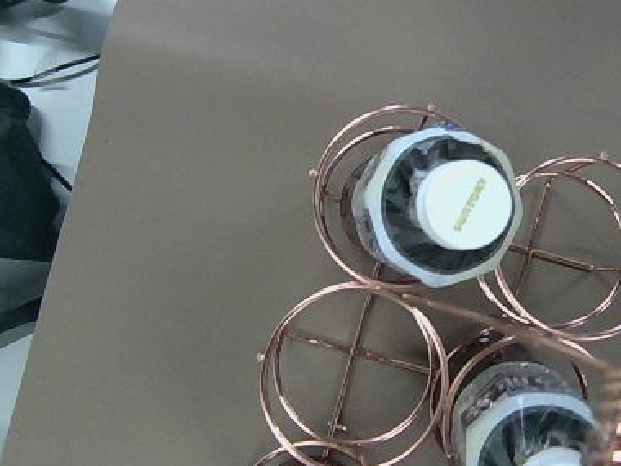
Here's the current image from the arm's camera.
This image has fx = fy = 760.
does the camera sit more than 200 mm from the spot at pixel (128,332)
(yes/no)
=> Yes
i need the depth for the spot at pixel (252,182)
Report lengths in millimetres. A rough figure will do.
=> 485 mm
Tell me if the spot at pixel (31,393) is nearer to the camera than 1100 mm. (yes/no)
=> Yes
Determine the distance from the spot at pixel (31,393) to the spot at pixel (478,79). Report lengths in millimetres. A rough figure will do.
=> 341 mm
